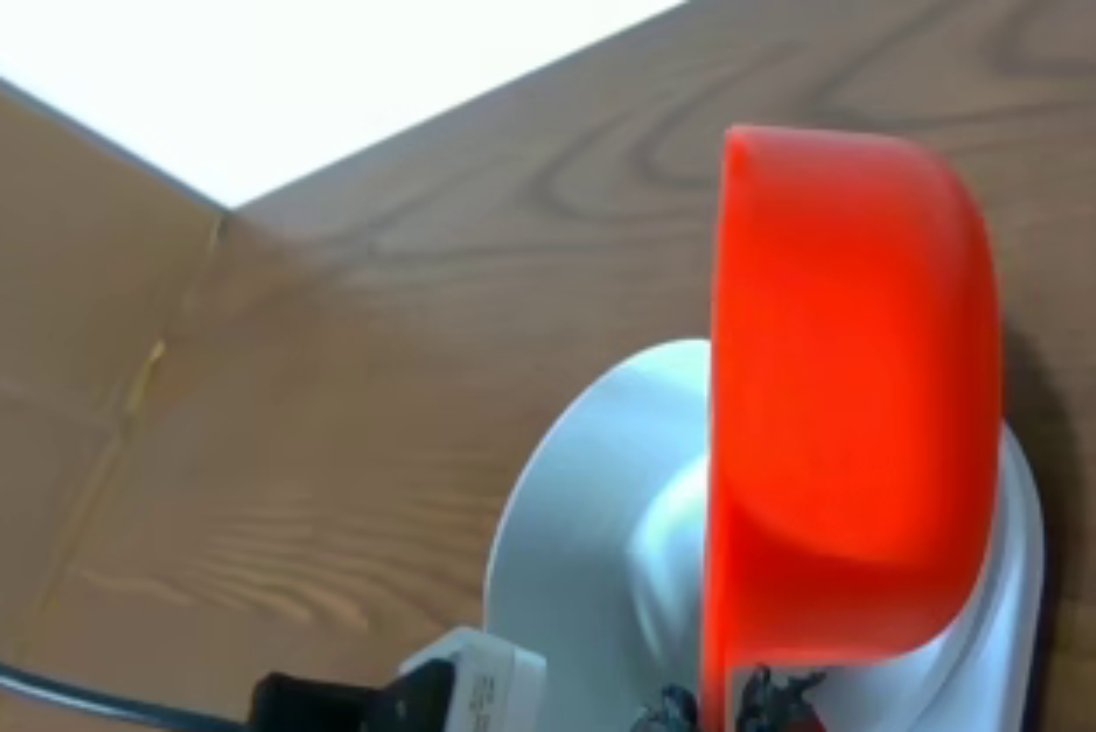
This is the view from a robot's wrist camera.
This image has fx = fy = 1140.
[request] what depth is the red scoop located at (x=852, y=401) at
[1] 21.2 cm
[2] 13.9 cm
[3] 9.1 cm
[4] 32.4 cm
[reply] [3]
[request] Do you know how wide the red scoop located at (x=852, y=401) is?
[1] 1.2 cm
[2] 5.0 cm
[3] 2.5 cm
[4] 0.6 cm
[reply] [3]
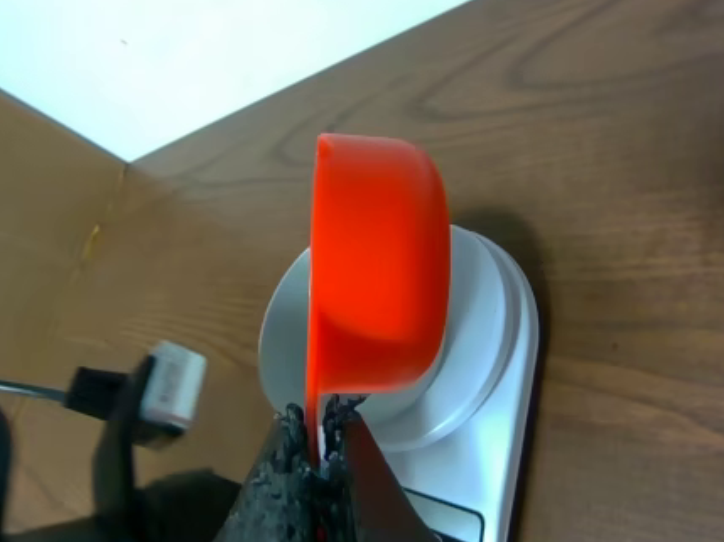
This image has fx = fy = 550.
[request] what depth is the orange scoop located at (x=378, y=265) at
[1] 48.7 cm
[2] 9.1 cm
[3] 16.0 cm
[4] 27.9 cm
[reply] [2]
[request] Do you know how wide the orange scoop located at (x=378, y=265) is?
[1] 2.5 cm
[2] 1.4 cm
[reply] [1]
